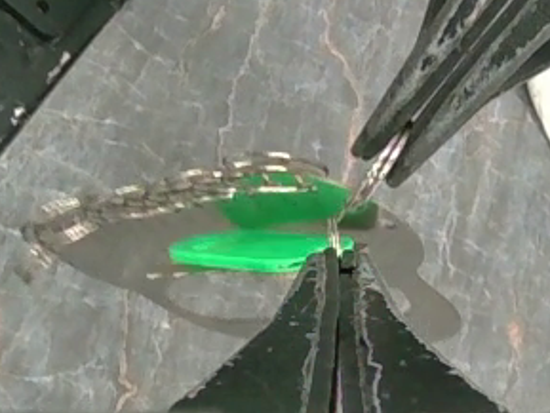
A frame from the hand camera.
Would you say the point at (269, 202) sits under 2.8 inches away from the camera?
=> No
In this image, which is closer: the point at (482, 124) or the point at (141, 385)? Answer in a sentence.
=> The point at (141, 385) is closer.
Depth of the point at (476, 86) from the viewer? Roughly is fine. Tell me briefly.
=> Roughly 6 inches from the viewpoint.
